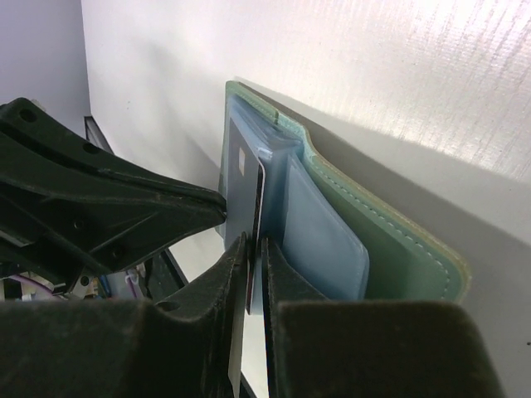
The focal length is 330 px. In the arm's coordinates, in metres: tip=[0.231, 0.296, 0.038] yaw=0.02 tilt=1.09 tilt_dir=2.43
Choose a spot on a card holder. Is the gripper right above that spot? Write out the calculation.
Card holder: pixel (413, 267)
Going straight down, the gripper lands at: (295, 233)
Error right in the picture ≈ 0.073 m
Error up in the picture ≈ 0.014 m (measured in the arm's xy plane; from this camera angle, the point appears below the landing spot)
Picture right, in the arm's axes = (cos(yaw), sin(yaw)) = (cos(0.02), sin(0.02)) = (1.000, 0.020)
Picture up, in the arm's axes = (-sin(yaw), cos(yaw)) = (-0.020, 1.000)
Move = error right · picture right + error up · picture up = 0.073 · (1.000, 0.020) + 0.014 · (-0.020, 1.000) = (0.073, 0.015) m
Target = tip + move = (0.231, 0.296) + (0.073, 0.015) = (0.304, 0.311) m
Distance to move = √(0.073² + 0.015²) = 0.075 m
Lined up (within 0.02 m)? 0.075 ≥ 0.02, so no
